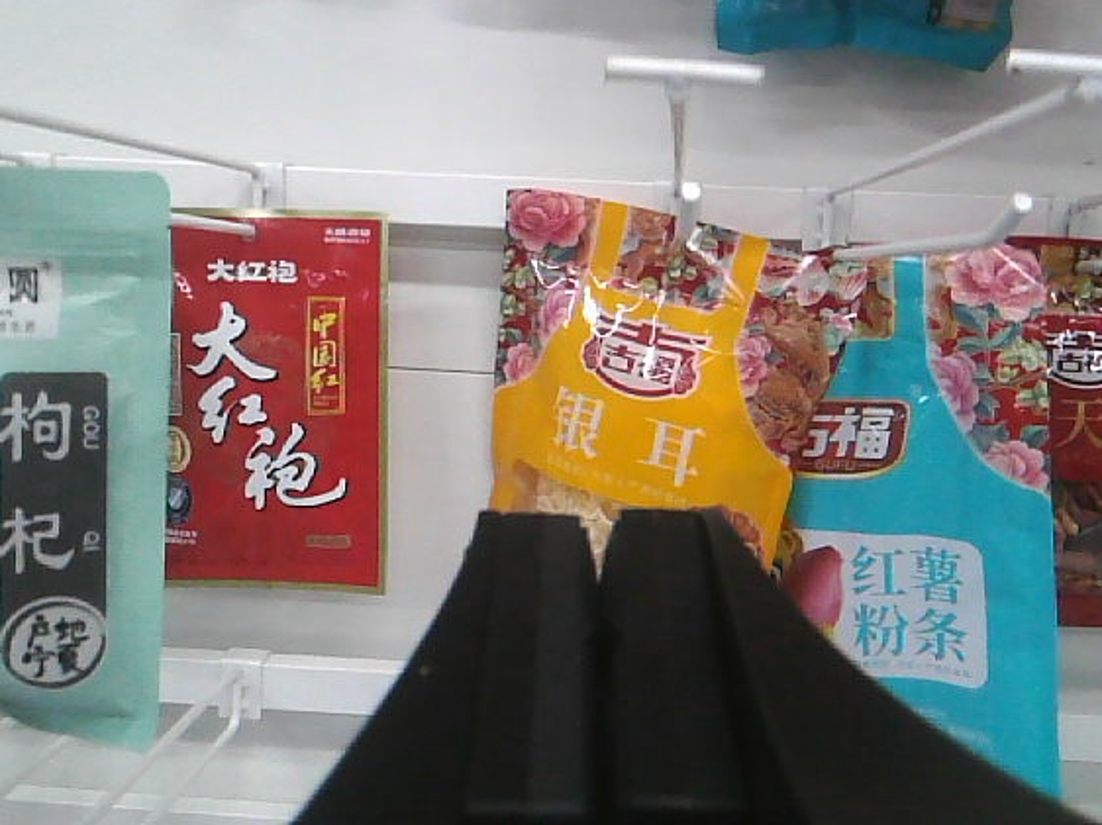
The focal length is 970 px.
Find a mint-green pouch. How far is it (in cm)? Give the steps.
Location: (71, 275)
Edge pixels: (70, 171), (70, 731)
Size in pixels = 731 - 171 = 560 px
Real size: about 18.2 cm
Depth = focal length * real size / size in pixels = 970 * 18.2 / 560 = 31.5 cm
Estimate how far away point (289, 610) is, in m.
0.605
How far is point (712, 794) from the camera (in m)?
0.074
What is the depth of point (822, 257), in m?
0.498
